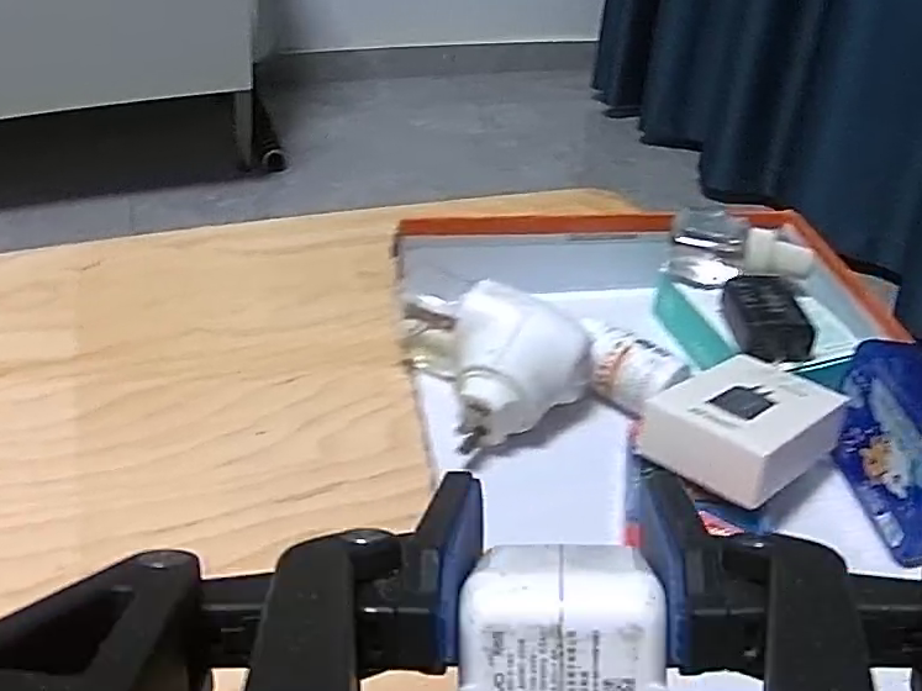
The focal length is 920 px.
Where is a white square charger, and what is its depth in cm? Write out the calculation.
Pixel: (564, 647)
Endpoints: (459, 649), (667, 649)
Apparent span = 667 - 459 = 208 px
Real span ≈ 2.5 cm
Depth = focal length · real span / apparent span = 920 · 2.5 / 208 = 11.1 cm
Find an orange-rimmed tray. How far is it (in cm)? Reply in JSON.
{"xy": [519, 223], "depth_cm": 45.8}
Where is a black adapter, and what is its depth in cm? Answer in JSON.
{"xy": [772, 316], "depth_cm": 39.6}
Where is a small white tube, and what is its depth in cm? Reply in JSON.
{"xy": [636, 369], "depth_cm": 39.1}
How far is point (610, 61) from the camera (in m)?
1.677
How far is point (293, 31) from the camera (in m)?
1.612
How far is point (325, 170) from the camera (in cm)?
138.3
